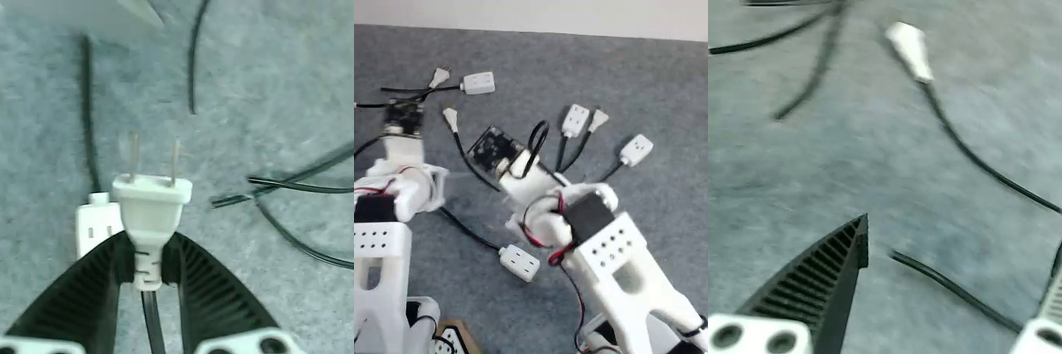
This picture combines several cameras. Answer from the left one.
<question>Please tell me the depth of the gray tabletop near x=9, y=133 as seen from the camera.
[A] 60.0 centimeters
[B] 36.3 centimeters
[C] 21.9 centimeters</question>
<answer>C</answer>
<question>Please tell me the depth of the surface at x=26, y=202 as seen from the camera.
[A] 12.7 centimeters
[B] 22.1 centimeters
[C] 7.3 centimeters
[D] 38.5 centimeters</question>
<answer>B</answer>
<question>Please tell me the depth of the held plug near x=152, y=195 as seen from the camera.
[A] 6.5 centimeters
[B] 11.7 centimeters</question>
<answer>B</answer>
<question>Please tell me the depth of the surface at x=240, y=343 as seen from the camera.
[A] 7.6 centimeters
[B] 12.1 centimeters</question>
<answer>A</answer>
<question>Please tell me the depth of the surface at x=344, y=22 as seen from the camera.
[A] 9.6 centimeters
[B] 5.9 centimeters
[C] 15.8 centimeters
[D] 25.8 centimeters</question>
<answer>D</answer>
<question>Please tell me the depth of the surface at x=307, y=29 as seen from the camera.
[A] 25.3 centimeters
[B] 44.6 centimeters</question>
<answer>A</answer>
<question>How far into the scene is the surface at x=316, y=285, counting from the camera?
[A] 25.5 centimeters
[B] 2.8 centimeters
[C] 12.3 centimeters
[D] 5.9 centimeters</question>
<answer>A</answer>
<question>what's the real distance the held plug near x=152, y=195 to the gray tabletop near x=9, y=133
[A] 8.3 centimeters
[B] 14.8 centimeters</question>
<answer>B</answer>
